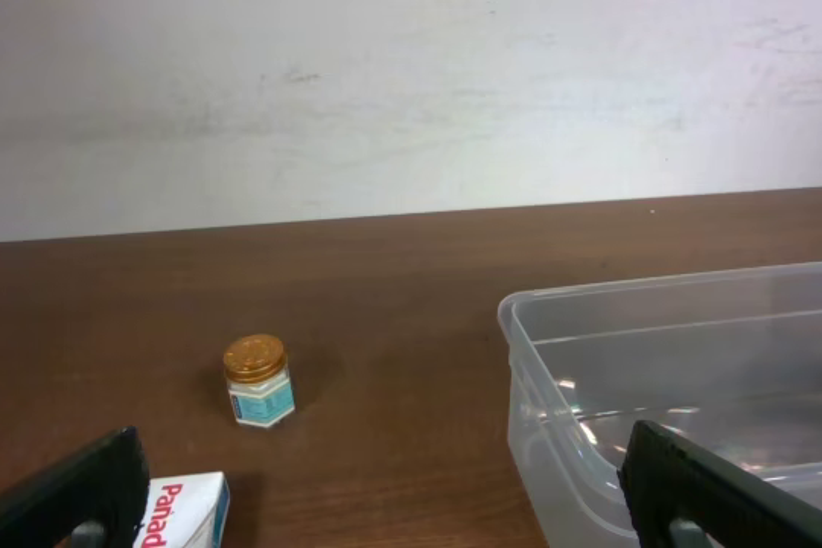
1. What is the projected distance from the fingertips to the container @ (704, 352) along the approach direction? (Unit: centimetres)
18.2 cm forward.
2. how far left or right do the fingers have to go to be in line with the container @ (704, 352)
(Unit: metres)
For the container @ (704, 352): 0.196 m to the right.
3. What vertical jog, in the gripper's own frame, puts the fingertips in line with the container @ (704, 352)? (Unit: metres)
For the arm to point straight at the container @ (704, 352), its up/down shift in the tool frame is 0.105 m down.
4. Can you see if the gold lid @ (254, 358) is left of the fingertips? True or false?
true
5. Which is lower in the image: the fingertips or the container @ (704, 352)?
In the image, the fingertips appear lower than the container @ (704, 352).
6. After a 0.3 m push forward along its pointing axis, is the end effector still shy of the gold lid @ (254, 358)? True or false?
false
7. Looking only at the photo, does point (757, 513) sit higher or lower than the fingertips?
In the photo, point (757, 513) appears lower than the fingertips.
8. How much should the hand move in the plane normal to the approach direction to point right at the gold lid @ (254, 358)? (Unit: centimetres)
The alignment correction needed for the gold lid @ (254, 358) in the end effector's frame is 8.4 cm to the left and 11.0 cm down.
